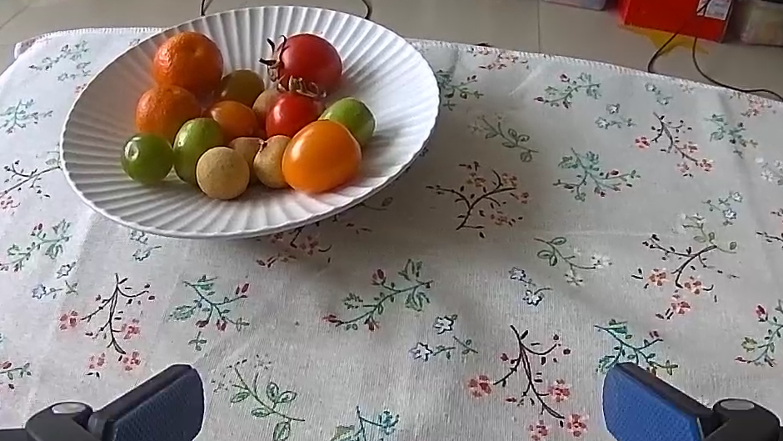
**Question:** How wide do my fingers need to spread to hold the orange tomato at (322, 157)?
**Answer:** approximately 3.6 cm

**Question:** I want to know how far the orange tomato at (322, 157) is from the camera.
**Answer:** approximately 27.4 cm

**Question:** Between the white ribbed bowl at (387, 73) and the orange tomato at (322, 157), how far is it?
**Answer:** approximately 9.8 cm

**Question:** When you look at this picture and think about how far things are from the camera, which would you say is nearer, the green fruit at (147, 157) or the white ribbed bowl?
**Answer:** the green fruit

